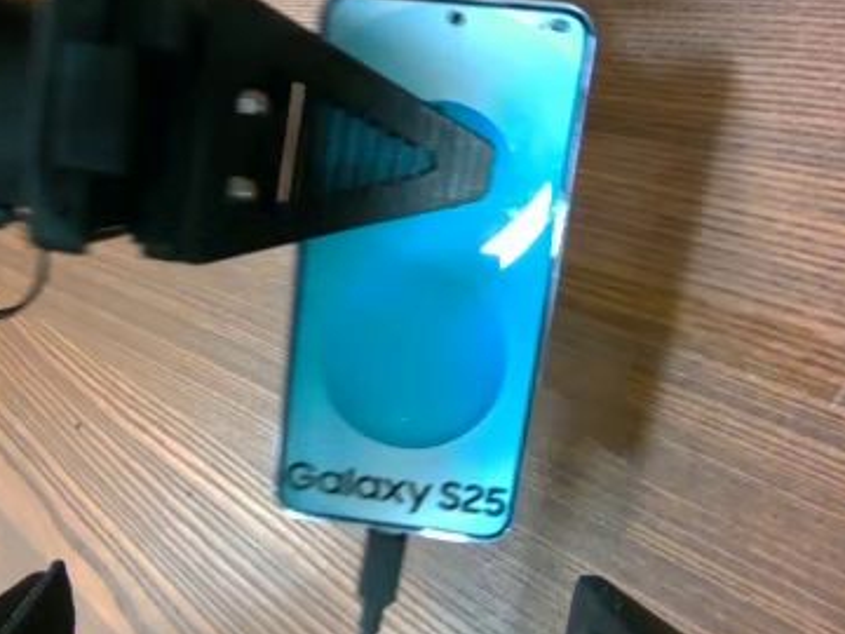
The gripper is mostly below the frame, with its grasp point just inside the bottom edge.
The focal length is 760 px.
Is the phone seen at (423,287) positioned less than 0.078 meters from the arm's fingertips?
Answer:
no
